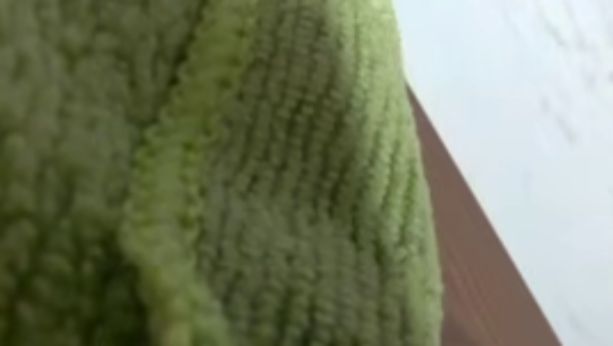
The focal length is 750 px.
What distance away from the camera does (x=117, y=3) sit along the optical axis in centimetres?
7.8

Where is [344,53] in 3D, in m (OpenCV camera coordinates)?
(0.005, -0.016, 0.104)

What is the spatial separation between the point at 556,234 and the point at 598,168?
0.051 metres

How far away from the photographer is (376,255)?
9.4 cm

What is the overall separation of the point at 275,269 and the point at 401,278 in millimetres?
19

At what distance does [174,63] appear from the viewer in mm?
87

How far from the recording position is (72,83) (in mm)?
73

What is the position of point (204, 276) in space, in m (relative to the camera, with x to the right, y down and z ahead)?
(-0.011, 0.011, 0.077)

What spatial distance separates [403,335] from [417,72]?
0.328 m

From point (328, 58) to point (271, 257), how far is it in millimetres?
32

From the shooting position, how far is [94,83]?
7.5 centimetres

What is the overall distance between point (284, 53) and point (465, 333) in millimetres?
326

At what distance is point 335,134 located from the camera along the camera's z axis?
9.9 centimetres

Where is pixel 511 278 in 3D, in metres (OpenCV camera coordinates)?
(0.122, 0.064, 0.453)

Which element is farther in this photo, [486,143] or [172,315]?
[486,143]

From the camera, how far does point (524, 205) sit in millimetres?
436

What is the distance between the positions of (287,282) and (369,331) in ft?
0.038

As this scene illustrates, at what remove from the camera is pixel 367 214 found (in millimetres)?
96

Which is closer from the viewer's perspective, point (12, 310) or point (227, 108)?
point (12, 310)

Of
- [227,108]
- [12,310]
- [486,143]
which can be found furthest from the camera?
[486,143]

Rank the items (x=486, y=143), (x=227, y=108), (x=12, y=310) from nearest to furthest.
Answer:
(x=12, y=310)
(x=227, y=108)
(x=486, y=143)

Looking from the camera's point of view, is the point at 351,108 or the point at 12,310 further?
the point at 351,108

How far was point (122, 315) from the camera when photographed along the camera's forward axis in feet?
0.235
